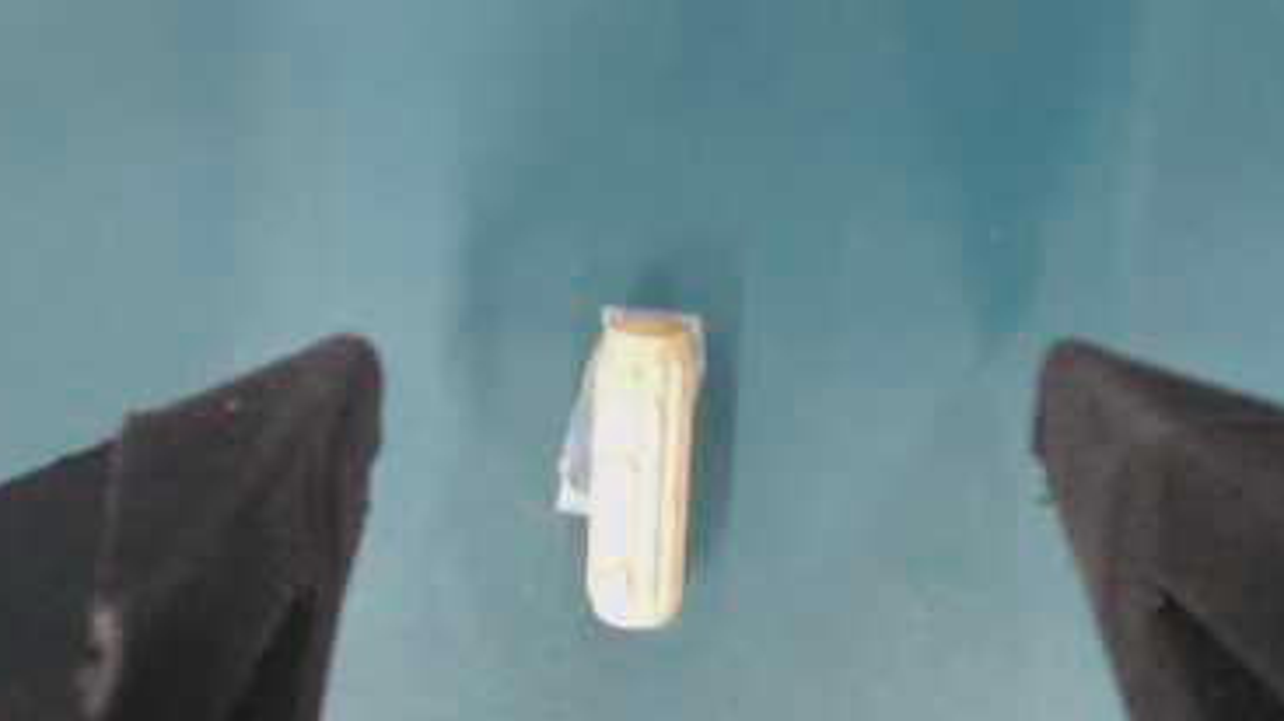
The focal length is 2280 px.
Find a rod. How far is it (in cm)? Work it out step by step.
Location: (642, 467)
Opposite edges: (616, 626), (639, 309)
Apparent size = √((639 − 616)² + (626 − 309)²) = 318 px
Real size ≈ 2.2 cm
Depth = focal length × real size ÷ apparent size = 2280 × 2.2 ÷ 318 = 15.8 cm
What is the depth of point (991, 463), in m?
0.159
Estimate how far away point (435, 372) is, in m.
0.158
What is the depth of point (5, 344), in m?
0.157
